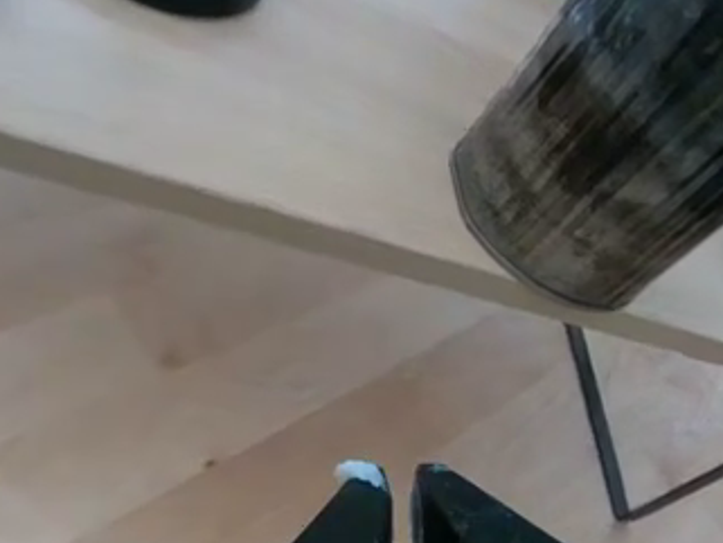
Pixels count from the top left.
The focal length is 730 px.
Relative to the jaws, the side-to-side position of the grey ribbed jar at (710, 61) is 7.6 cm right.
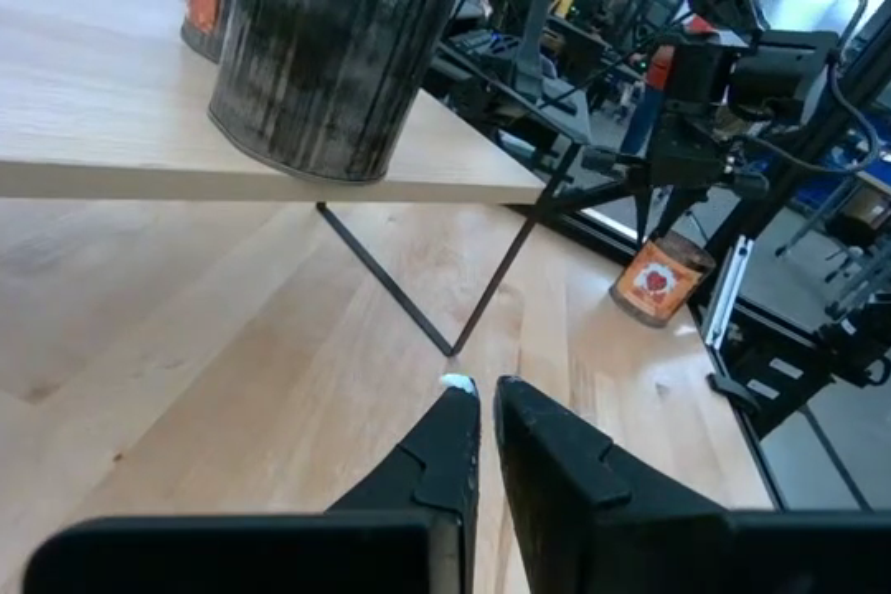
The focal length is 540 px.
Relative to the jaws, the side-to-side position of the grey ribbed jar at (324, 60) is 4.8 cm left.
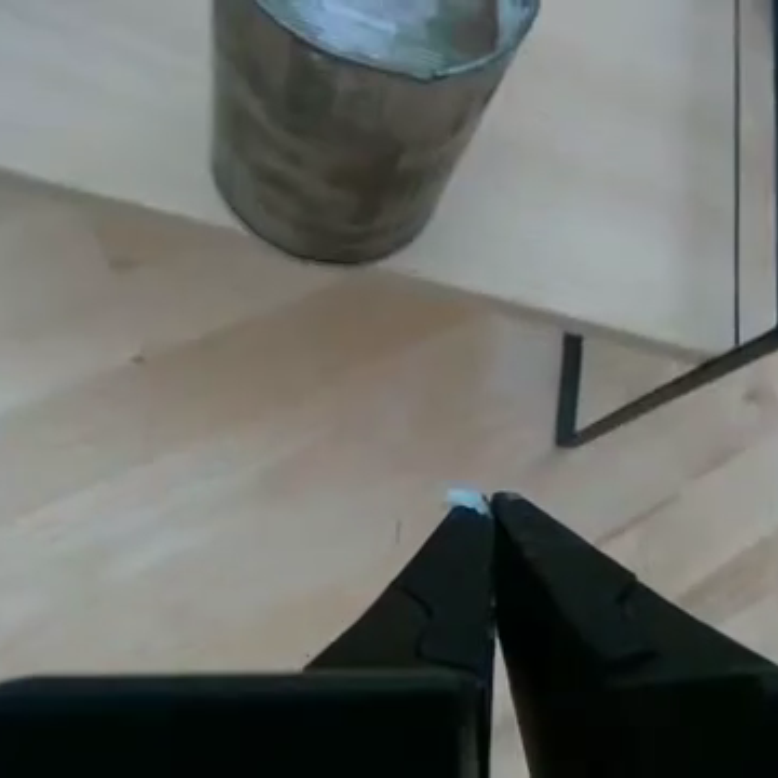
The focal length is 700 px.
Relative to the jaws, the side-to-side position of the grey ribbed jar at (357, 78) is 2.3 cm left.
